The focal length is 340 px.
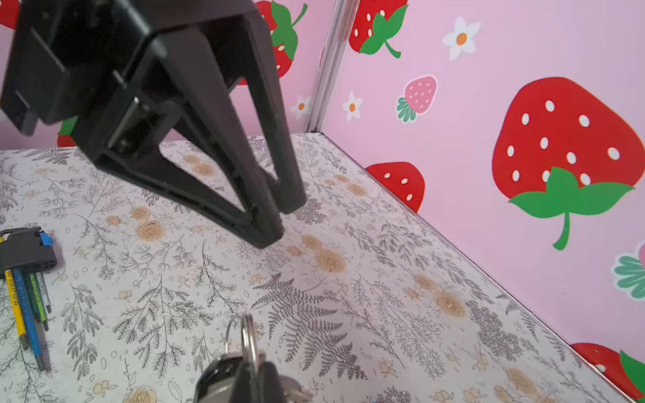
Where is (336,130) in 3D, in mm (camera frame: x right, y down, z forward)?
(27, -168, 876)

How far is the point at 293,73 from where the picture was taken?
0.806 metres

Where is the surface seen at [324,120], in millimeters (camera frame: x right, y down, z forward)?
(-4, -201, 901)

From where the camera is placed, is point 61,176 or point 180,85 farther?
point 61,176

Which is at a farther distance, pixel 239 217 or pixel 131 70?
pixel 239 217

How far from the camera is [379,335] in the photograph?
443 mm

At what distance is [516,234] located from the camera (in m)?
0.604

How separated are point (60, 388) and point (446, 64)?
27.67 inches

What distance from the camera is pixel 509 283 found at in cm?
61.8

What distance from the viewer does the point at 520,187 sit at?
0.591m

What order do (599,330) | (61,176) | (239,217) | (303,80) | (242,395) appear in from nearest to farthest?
(242,395) → (239,217) → (61,176) → (599,330) → (303,80)

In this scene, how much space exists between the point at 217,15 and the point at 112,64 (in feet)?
0.135

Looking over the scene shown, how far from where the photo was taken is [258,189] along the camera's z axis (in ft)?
0.409

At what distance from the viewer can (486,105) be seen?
611 mm

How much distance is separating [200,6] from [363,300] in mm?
423

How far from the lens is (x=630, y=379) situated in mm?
526

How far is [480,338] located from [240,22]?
0.490 meters

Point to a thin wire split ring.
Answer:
[247,336]
